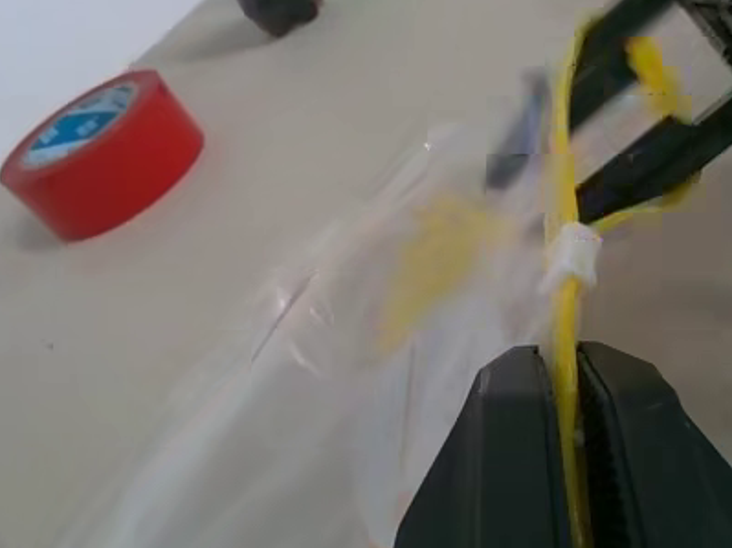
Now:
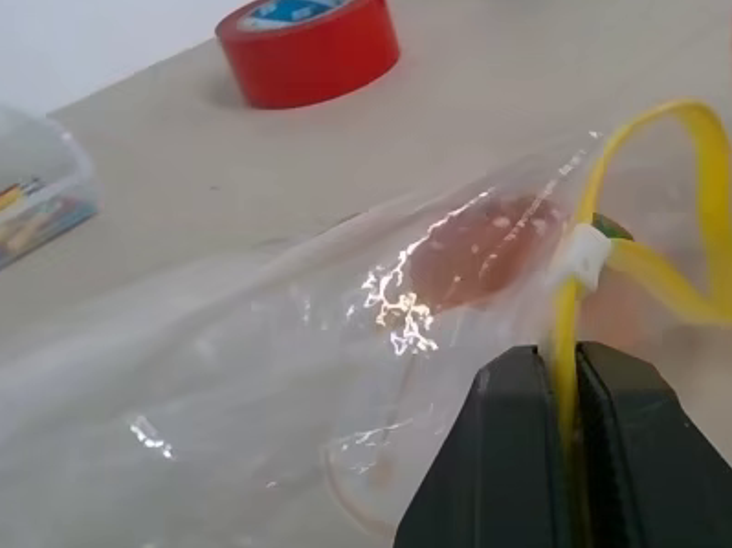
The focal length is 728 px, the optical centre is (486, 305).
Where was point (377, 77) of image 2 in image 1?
[188, 169]
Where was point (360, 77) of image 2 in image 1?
[170, 175]
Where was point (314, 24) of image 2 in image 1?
[105, 137]
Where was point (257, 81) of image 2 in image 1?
[64, 215]
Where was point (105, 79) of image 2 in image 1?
out of view
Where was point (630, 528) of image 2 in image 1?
on the gripper
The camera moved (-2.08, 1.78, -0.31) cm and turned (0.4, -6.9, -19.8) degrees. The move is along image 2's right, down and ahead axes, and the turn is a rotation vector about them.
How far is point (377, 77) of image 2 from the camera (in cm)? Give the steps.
Match in image 1: (188, 169)
Lens distortion: small
With the camera's turn undone = (188, 169) rotated by (-0.4, 6.9, 19.8) degrees = (344, 104)
Disparity in x = 344 - 377 = -33 px
Pixels from centre = 344 - 486 = -142 px
Depth = (focal length × move right - pixels from centre × move ahead) / disparity = (728 × (-2.08) - (-142) × (-0.31)) / (-33) = (-1514.24 - 44.02) / (-33) = -1558.26 / (-33) = 47.2 cm
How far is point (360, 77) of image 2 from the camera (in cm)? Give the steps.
Match in image 1: (170, 175)
Lens distortion: small
With the camera's turn undone = (170, 175) rotated by (-0.4, 6.9, 19.8) degrees = (326, 104)
Disparity in x = 326 - 360 = -34 px
Pixels from centre = 326 - 486 = -160 px
Depth = (focal length × move right - pixels from centre × move ahead) / disparity = (728 × (-2.08) - (-160) × (-0.31)) / (-34) = (-1514.24 - 49.6) / (-34) = -1563.84 / (-34) = 46.0 cm
